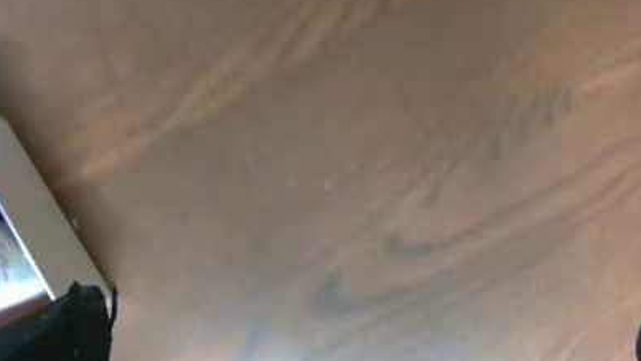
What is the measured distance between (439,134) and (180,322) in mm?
280

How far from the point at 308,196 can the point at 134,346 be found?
0.192m

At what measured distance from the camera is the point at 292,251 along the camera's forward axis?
0.481 metres

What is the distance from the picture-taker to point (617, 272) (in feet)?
1.550

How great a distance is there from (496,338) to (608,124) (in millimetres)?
227

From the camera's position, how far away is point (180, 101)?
1.624 ft

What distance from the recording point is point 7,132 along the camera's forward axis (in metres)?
0.483

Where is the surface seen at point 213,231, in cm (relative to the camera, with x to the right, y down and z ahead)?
(-9.2, 4.4, 48.4)

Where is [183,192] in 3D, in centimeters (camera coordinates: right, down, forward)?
(-11.9, 0.9, 48.8)

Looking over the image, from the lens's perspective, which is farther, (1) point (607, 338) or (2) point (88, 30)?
(2) point (88, 30)

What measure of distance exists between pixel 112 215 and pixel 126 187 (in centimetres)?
2.6

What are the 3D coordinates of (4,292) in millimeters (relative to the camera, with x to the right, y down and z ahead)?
(-204, 72, 374)

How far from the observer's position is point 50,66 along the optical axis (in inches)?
19.71

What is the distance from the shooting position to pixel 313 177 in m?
0.486

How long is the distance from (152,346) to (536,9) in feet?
1.532

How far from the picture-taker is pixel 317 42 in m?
0.497

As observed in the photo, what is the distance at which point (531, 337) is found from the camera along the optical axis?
0.470m

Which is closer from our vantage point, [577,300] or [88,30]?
[577,300]

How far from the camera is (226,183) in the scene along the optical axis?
19.19 inches

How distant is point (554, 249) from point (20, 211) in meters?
0.439
